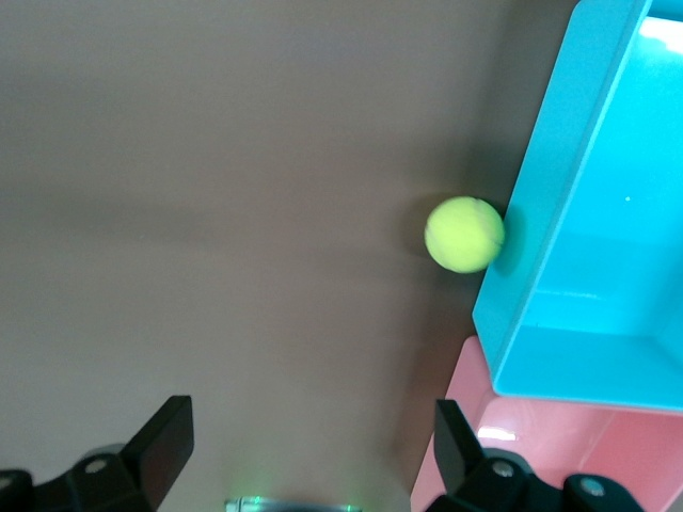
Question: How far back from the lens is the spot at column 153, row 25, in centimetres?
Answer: 31.5

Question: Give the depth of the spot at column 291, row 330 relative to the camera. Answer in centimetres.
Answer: 45.0

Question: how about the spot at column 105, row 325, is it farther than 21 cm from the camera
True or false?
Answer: true

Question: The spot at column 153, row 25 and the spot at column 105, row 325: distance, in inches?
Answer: 12.0

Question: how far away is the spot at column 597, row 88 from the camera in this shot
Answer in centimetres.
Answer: 26.6

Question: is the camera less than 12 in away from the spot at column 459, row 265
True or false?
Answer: false

